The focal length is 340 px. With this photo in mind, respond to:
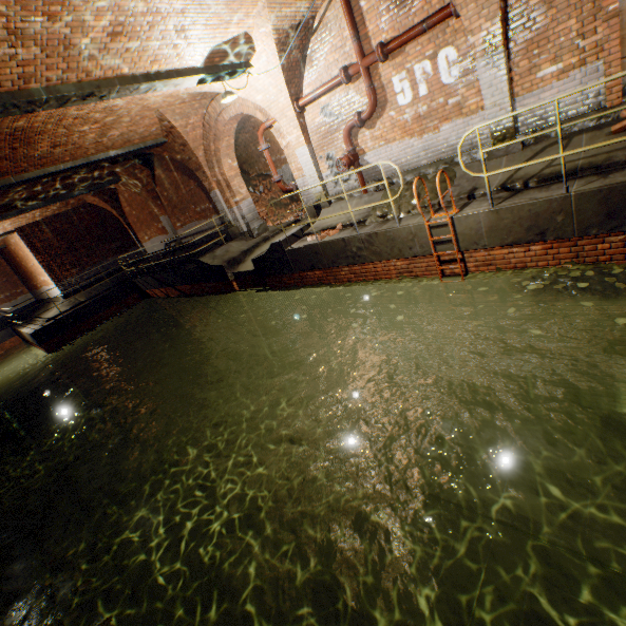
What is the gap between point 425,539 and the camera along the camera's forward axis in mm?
6723

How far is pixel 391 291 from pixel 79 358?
15738 mm

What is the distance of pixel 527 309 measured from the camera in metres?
6.31

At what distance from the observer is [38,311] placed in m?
21.1

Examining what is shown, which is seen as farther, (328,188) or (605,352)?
(328,188)

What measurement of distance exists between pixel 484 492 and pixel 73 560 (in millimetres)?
10764

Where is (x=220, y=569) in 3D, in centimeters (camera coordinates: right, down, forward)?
(-209, 574, 766)

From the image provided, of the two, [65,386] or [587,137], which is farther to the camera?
[65,386]

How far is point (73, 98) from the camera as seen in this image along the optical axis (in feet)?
18.6

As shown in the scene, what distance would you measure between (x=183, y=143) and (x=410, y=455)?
12.1 meters

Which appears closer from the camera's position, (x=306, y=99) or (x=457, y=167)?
(x=457, y=167)

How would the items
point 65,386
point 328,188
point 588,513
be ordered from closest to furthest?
point 588,513 < point 328,188 < point 65,386

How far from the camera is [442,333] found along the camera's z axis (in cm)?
775

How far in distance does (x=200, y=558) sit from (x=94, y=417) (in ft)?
36.4

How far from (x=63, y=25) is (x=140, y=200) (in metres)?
14.2

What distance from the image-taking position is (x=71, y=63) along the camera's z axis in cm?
512

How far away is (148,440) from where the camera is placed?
45.1 feet

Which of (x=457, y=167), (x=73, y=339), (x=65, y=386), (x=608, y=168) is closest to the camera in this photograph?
(x=608, y=168)

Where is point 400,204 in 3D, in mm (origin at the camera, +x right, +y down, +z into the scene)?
(1950, -2436, 7529)

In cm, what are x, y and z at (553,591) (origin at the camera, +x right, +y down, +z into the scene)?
(372, 431, 540)

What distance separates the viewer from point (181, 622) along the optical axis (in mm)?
7004

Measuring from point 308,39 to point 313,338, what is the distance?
26.2ft

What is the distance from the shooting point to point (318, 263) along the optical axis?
28.9 feet
